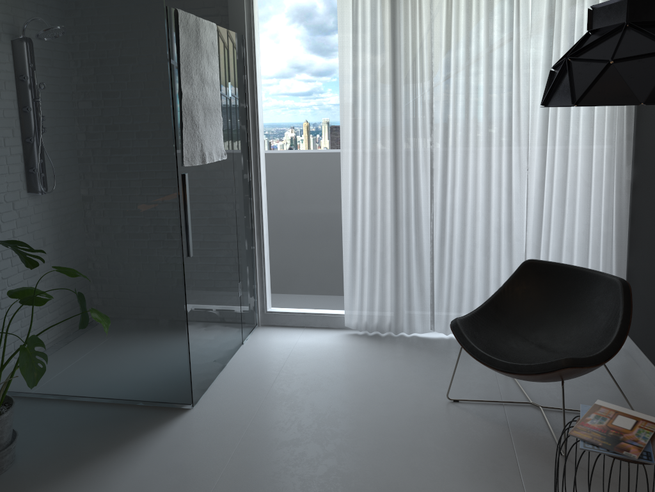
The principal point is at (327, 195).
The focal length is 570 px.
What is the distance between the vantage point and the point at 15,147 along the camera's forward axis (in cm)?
301

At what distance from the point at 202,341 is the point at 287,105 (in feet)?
5.64

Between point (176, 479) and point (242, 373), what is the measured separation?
1003 millimetres

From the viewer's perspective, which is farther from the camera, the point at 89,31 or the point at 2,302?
the point at 2,302

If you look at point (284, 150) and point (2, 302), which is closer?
point (2, 302)

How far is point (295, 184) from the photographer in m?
4.07

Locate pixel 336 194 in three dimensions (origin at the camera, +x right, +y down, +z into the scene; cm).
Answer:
(7, -1, 403)

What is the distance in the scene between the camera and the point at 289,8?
3.89 metres

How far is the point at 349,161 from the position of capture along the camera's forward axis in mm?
3888

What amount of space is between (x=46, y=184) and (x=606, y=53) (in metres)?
2.71

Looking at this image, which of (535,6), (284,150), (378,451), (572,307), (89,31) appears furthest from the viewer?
(284,150)

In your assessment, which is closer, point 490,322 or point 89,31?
point 89,31

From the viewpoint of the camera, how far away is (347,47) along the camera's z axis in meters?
3.74

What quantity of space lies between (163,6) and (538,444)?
275 cm

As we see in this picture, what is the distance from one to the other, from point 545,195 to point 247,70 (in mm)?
2173

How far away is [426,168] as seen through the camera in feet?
12.3

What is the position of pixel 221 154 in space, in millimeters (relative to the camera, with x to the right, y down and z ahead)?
(-648, -249, 3456)

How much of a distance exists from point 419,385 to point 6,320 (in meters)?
2.37

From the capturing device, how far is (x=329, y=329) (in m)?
4.11

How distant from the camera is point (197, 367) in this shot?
3.12 m

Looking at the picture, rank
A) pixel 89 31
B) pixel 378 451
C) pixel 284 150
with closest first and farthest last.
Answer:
1. pixel 378 451
2. pixel 89 31
3. pixel 284 150

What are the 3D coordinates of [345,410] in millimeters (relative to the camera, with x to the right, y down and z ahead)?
(93, 1140, 3003)

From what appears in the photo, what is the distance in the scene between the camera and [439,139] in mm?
3762
